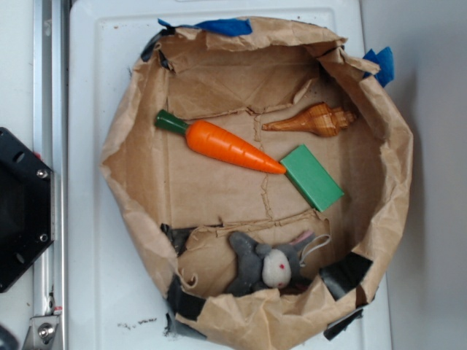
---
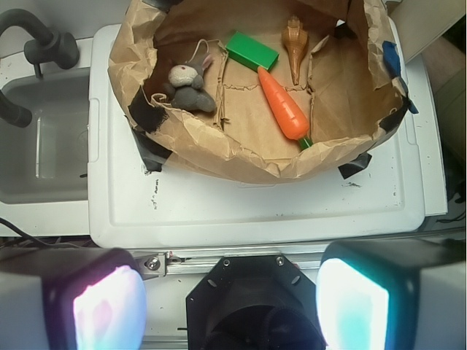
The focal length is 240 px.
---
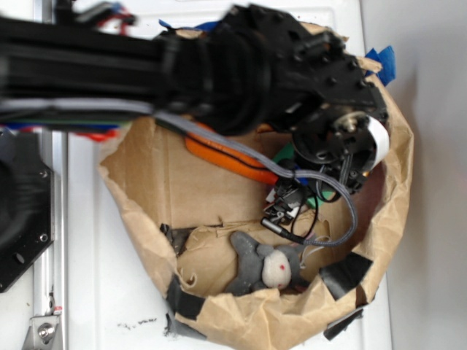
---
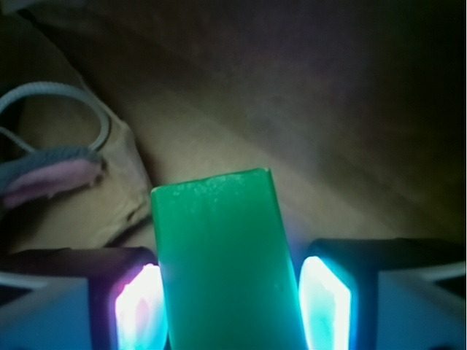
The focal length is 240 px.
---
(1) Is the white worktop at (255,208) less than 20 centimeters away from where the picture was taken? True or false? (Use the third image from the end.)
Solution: false
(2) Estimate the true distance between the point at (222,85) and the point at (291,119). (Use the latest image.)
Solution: ~2.3 centimeters
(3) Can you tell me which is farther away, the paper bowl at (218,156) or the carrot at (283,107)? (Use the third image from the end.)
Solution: the carrot
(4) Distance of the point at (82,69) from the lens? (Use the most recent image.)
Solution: ~7.8 centimeters
